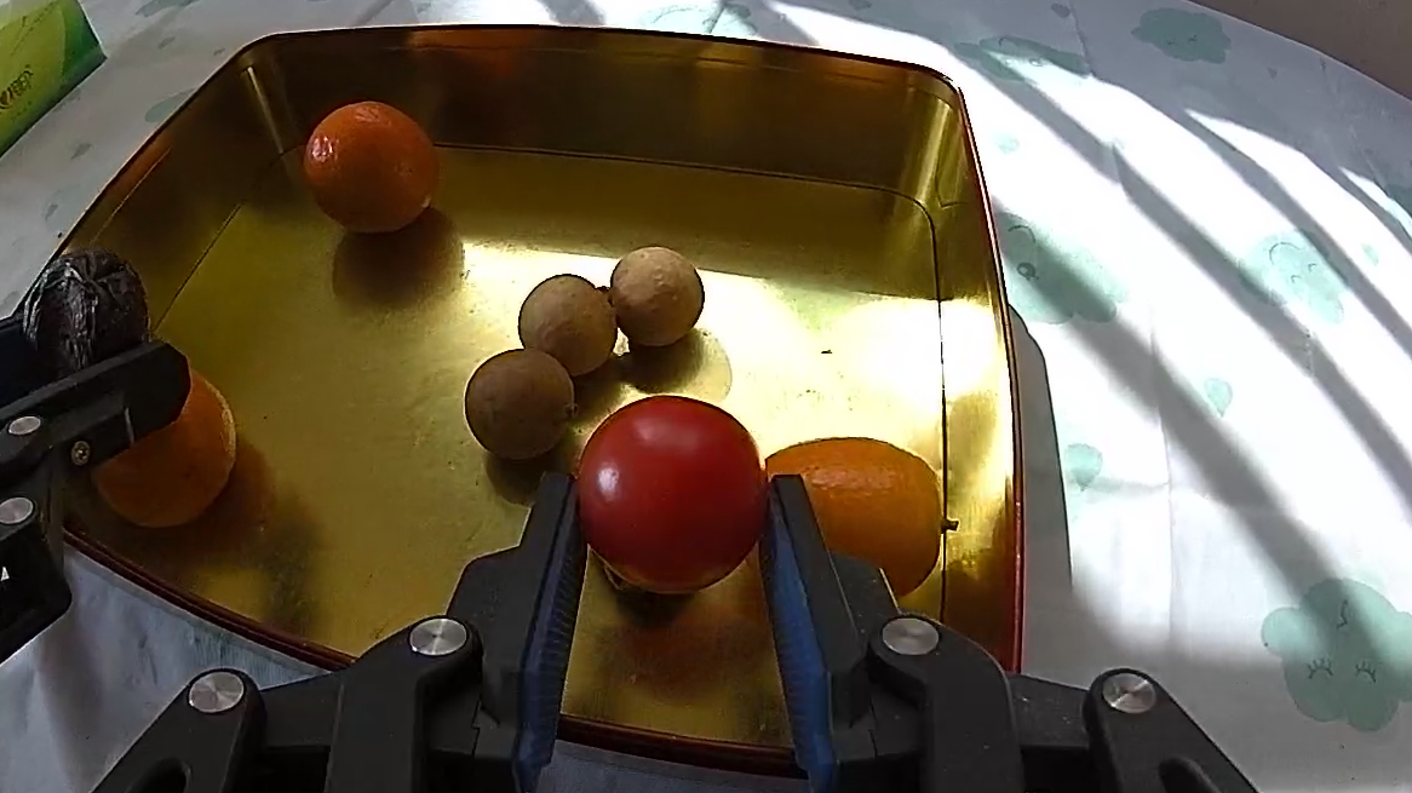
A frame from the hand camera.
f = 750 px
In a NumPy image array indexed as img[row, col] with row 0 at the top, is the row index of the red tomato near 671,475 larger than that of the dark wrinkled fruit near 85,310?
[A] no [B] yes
[B] yes
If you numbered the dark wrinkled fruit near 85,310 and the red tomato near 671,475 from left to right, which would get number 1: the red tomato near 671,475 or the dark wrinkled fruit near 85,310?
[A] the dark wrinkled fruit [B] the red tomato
[A] the dark wrinkled fruit
